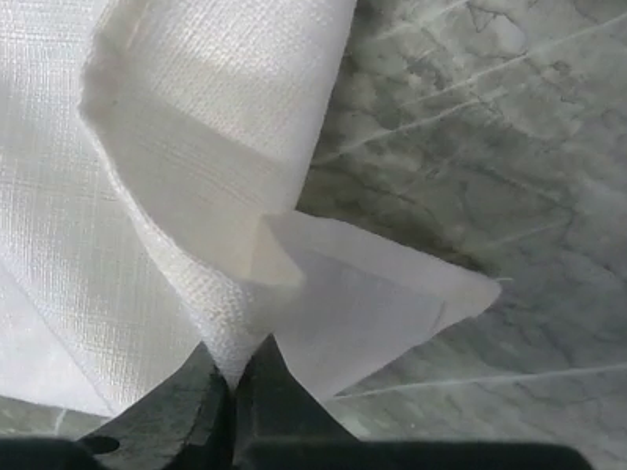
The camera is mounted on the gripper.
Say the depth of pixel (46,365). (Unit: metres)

0.220 metres

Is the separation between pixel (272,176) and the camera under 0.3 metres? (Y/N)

Y

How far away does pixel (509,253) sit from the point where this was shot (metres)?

0.144 metres

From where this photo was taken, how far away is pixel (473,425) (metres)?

0.179 metres

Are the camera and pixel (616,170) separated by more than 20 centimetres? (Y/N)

N

